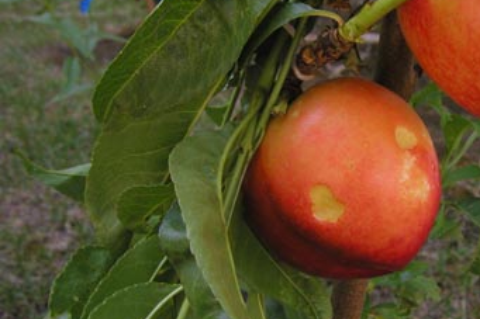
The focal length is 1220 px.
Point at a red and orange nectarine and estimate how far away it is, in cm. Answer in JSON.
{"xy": [344, 181], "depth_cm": 44.5}
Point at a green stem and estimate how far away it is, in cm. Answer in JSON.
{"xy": [393, 0], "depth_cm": 41.1}
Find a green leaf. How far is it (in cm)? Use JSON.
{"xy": [224, 281], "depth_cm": 40.0}
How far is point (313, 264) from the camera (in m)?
0.48
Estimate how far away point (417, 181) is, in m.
0.46
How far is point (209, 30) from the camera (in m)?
0.42
